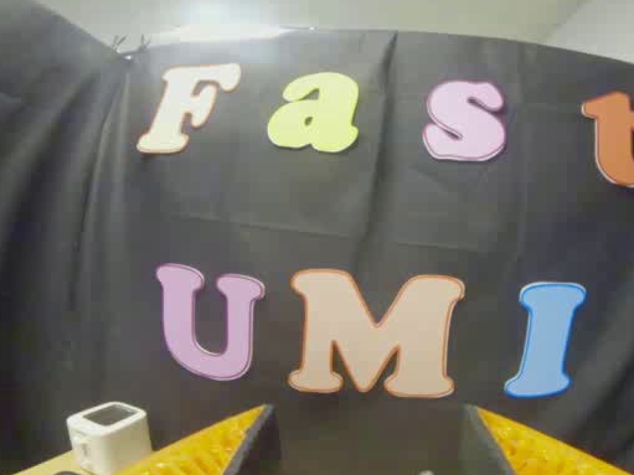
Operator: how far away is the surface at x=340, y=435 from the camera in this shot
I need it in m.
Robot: Roughly 0.818 m from the viewpoint.
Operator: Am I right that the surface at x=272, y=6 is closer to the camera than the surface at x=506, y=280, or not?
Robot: nope
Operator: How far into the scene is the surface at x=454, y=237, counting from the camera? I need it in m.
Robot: I'd say 0.814 m.
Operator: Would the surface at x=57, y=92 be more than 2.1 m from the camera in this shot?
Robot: nope
